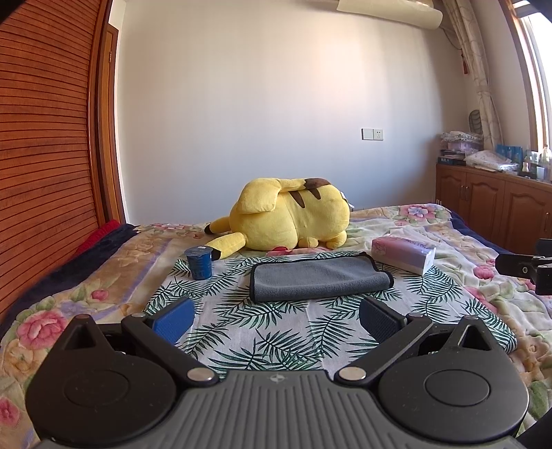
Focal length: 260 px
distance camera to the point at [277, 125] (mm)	1583
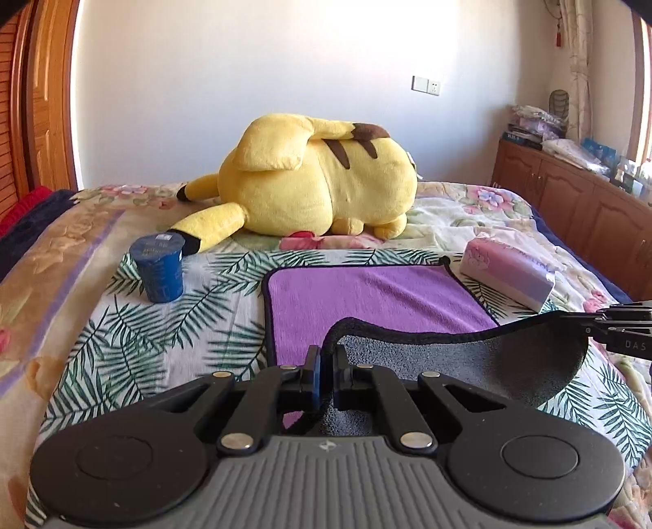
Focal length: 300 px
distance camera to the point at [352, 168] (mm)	507
